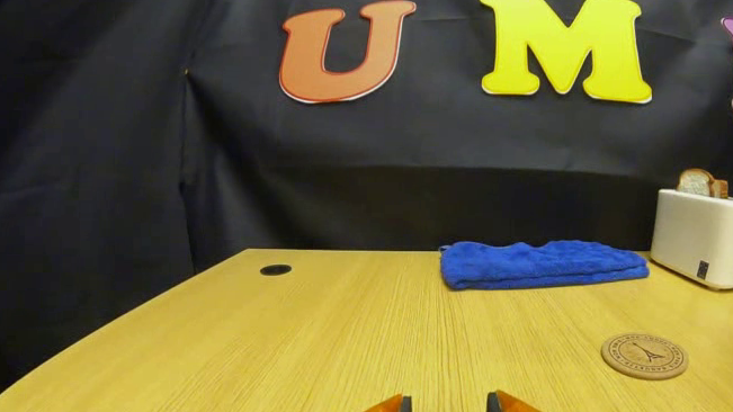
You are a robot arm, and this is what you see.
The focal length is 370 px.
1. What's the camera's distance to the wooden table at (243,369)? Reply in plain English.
The depth of the wooden table at (243,369) is 0.285 m.
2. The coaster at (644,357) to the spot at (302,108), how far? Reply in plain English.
A string stretched from the coaster at (644,357) to the spot at (302,108) would measure 0.740 m.
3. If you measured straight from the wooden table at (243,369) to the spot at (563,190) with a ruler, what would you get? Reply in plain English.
The wooden table at (243,369) and the spot at (563,190) are 0.601 m apart.
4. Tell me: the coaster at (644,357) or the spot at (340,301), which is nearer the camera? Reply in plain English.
Comparing the coaster at (644,357) with the spot at (340,301), the nearer to the camera is the coaster at (644,357).
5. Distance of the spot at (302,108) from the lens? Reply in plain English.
From where the picture was taken, the spot at (302,108) is about 0.726 m away.
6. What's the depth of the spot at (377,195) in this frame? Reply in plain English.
The depth of the spot at (377,195) is 0.693 m.
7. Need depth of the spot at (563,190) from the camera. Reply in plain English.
The spot at (563,190) lies at roughly 0.589 m from the camera.
